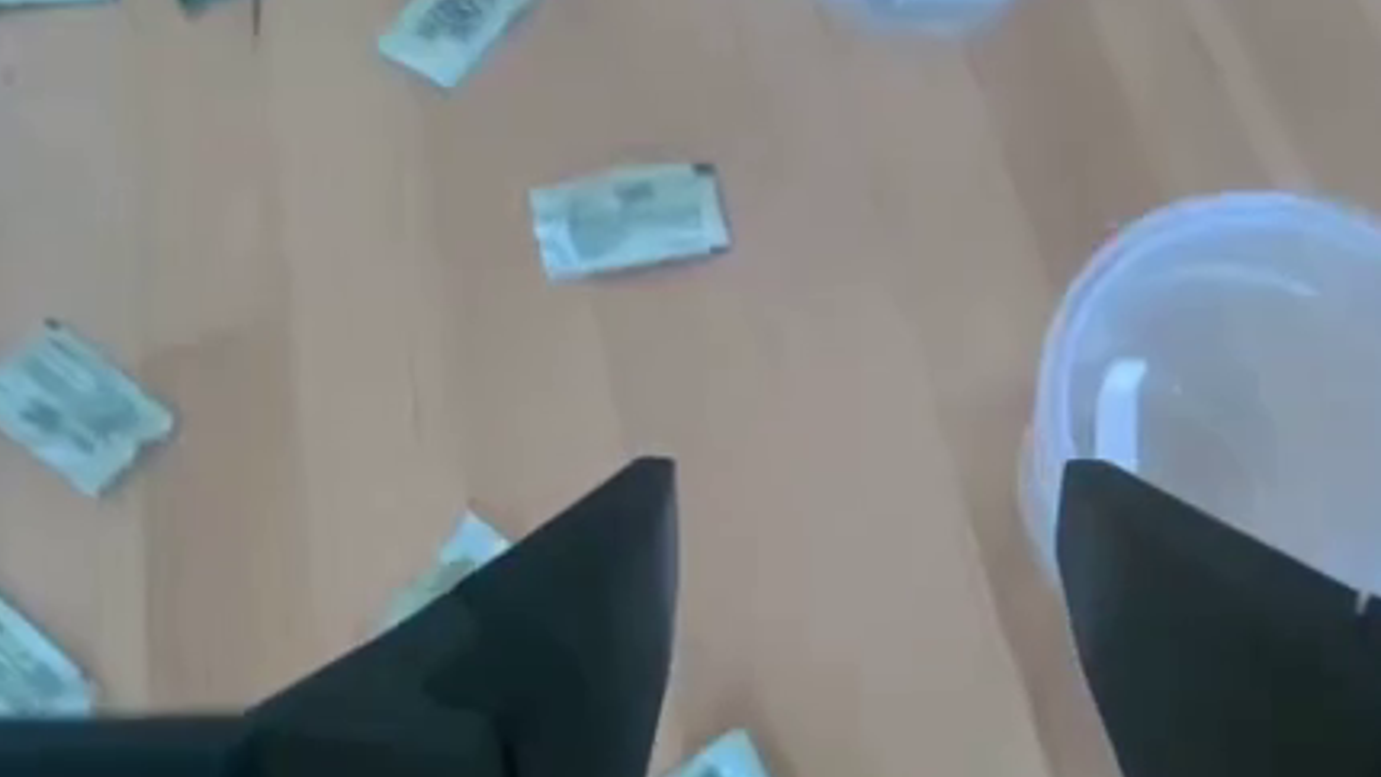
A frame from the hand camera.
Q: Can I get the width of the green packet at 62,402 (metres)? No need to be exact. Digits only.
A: 0.03
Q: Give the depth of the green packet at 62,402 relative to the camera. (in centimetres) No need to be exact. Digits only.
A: 32
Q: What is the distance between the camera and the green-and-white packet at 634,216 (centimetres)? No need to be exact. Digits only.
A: 34
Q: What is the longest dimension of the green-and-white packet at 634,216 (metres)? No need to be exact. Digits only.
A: 0.06
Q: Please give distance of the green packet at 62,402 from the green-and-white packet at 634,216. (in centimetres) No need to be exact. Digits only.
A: 18
